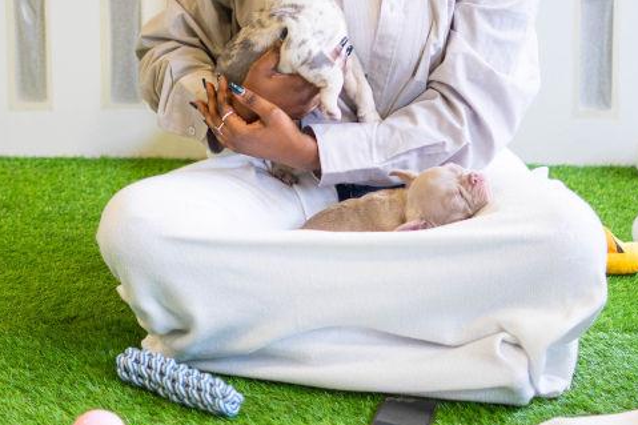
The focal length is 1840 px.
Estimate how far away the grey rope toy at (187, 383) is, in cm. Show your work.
Edge pixels: (115, 357), (241, 409)
Physical size ≈ 19.6 cm
Size in the image = √((241 − 115)² + (409 − 357)²) = 136 px
Depth = focal length × physical size ÷ size in the image = 1840 × 19.6 ÷ 136 = 265.2 cm
